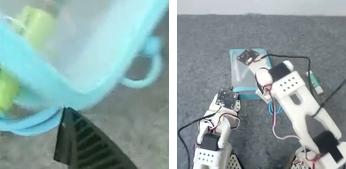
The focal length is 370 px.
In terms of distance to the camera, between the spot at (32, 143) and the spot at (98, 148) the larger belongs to the spot at (32, 143).
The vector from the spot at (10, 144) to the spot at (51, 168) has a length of 3 cm.
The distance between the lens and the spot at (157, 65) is 23 cm.
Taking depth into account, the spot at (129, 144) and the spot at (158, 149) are 2 cm apart.
